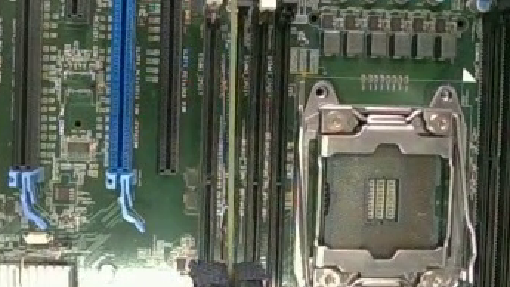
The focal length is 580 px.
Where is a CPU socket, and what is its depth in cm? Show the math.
Location: (380, 203)
Opposite edges: (298, 196), (468, 198)
Span in pixels = √((468 − 298)² + (198 − 196)²) = 170 px
Real span ≈ 7.8 cm
Depth = focal length × real span ÷ span in pixels = 580 × 7.8 ÷ 170 = 26.6 cm
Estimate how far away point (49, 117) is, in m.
0.26
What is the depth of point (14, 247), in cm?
25.9
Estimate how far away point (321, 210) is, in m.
0.26
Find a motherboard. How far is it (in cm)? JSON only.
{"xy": [138, 77], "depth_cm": 25.9}
